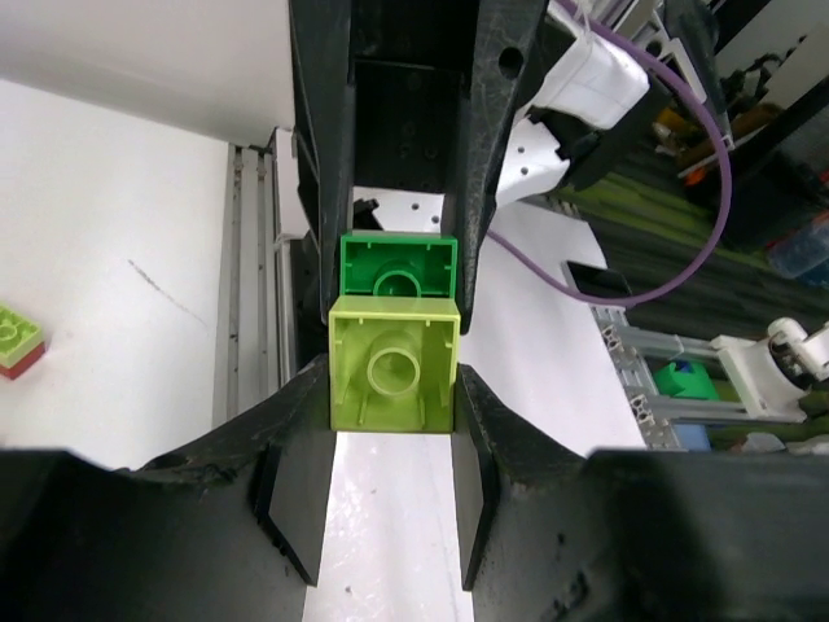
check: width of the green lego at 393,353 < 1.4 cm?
No.

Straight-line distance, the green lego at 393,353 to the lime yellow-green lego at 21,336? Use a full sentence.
The straight-line distance between the green lego at 393,353 and the lime yellow-green lego at 21,336 is 38.5 cm.

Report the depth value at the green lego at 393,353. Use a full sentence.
The camera sees the green lego at 393,353 at a depth of 12.5 cm.

